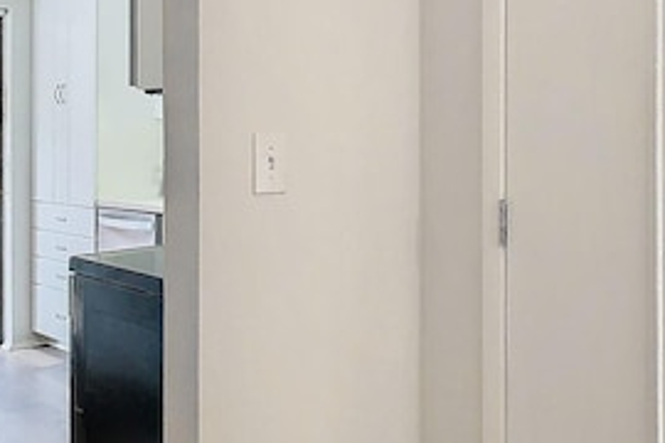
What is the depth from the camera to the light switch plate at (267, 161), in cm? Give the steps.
Edges: (269, 133), (268, 195)
Physical size across the view: about 13.2 cm
Size in the image = sqrt((269 - 268)^2 + (195 - 133)^2) = 62 px
Focal length: about 820 px
Distance = focal length * physical size / size in the image = 820 * 13.2 / 62 = 174.6 cm
